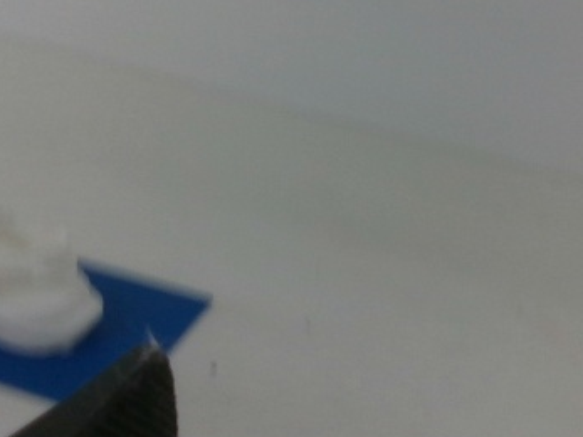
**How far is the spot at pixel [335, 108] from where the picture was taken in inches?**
27 inches

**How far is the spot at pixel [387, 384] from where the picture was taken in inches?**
15 inches

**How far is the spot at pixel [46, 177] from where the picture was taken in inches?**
21 inches

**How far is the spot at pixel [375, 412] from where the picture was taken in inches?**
15 inches

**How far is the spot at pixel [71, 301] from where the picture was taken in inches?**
15 inches

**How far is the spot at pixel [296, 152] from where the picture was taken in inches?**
25 inches

